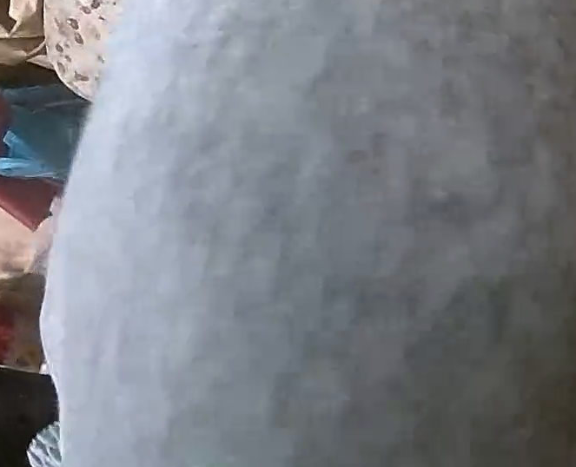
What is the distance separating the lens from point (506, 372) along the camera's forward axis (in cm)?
5.8

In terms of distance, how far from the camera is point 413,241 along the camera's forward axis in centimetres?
6.2

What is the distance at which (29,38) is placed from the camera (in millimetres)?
884

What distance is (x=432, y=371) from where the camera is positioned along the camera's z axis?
0.192 ft

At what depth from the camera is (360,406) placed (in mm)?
59

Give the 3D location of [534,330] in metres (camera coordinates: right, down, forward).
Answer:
(0.030, 0.011, 0.059)

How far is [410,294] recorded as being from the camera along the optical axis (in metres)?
0.061

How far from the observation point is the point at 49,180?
3.504ft

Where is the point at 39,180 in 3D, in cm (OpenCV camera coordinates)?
(-53.0, -13.4, 105.8)

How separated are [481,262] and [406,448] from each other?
0.078ft

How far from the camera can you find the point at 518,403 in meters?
0.057

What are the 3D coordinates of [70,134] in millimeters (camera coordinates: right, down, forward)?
(-446, -220, 1029)

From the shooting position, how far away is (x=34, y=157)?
94.3 cm
